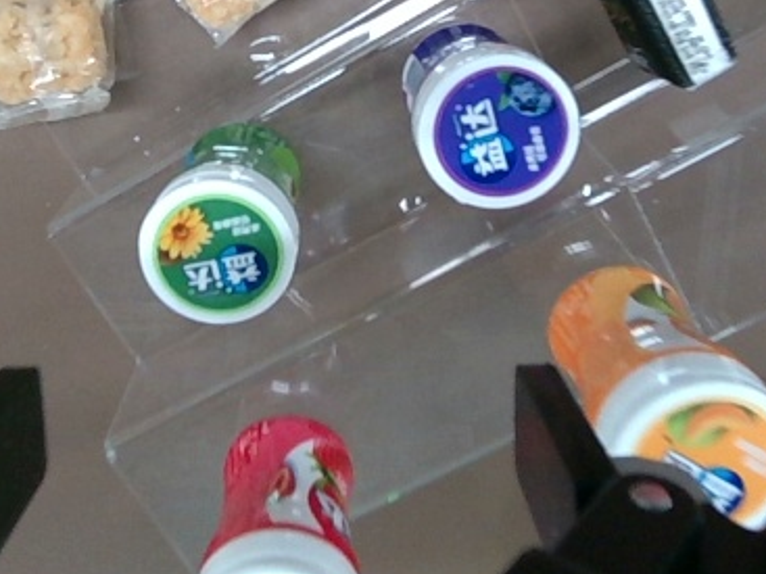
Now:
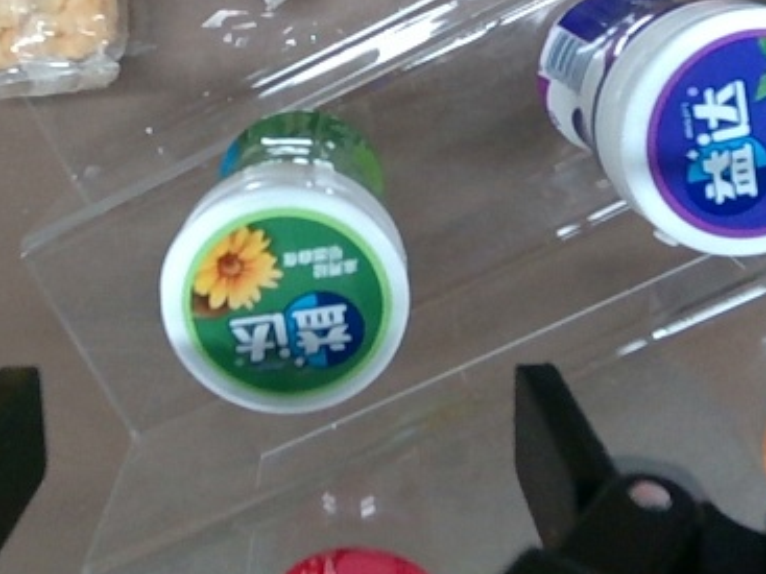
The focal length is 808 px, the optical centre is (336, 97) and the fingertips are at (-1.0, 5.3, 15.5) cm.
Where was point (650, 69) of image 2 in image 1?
[433, 94]
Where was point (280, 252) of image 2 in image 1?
[211, 221]
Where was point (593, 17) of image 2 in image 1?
[431, 49]
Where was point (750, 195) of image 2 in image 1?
[503, 169]
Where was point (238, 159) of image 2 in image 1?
[194, 160]
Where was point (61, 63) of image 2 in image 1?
[67, 95]
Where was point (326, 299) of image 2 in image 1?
[242, 249]
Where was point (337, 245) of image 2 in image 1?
[246, 215]
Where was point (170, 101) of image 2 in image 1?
[151, 115]
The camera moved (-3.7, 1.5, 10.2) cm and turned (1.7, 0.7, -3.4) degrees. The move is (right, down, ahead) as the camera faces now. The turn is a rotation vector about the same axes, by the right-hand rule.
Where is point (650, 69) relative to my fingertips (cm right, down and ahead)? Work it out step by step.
In image 1: (433, 94)
Lens distortion: small
Corrected for the turn = (433, 94) rotated by (-1.7, -0.7, 3.4) degrees = (422, 123)
Shift in x = 422 - 650 = -228 px
Pixels from centre = 422 - 336 = 86 px
Depth = (focal length * move right - pixels from centre * move ahead) / shift = (808 * (-3.7) - 86 * 10.2) / (-228) = (-2989.6 - 877.2) / (-228) = -3866.8 / (-228) = 17.0 cm
Right of the camera = (x - centre x) * depth / focal length = (650 - 336) * 17.0 / 808 = 6.6 cm
Down from the camera = (y - centre y) * depth / focal length = (69 - 97) * 17.0 / 808 = -0.6 cm
Offset = (right, down, depth) - fingertips = (6.6, -0.6, 17.0) - (-1.0, 5.3, 15.5) = (7.6, -5.9, 1.5) cm
Between the fingers? no
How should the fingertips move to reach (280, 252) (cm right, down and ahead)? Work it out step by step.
In image 1: (211, 221)
Lens distortion: small
Corrected for the turn = (211, 221) rotated by (-1.7, -0.7, 3.4) degrees = (192, 238)
Shift in x = 192 - 280 = -88 px
Pixels from centre = 192 - 336 = -144 px
Depth = (focal length * move right - pixels from centre * move ahead) / shift = (808 * (-3.7) - (-144) * 10.2) / (-88) = (-2989.6 - (-1468.8)) / (-88) = -1520.8 / (-88) = 17.3 cm
Right of the camera = (x - centre x) * depth / focal length = (280 - 336) * 17.3 / 808 = -1.2 cm
Down from the camera = (y - centre y) * depth / focal length = (252 - 97) * 17.3 / 808 = 3.3 cm
Offset = (right, down, depth) - fingertips = (-1.2, 3.3, 17.3) - (-1.0, 5.3, 15.5) = (-0.2, -2.0, 1.8) cm
Between the fingers? no
